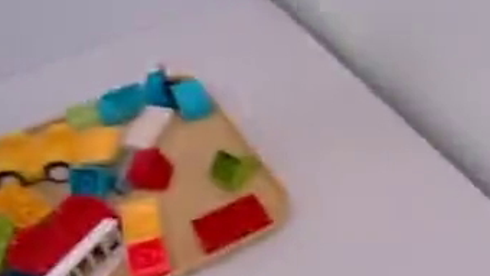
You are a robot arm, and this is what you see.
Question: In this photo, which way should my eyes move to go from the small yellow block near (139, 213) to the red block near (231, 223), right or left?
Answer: right

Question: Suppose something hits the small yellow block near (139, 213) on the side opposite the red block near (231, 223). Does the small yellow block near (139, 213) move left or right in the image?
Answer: right

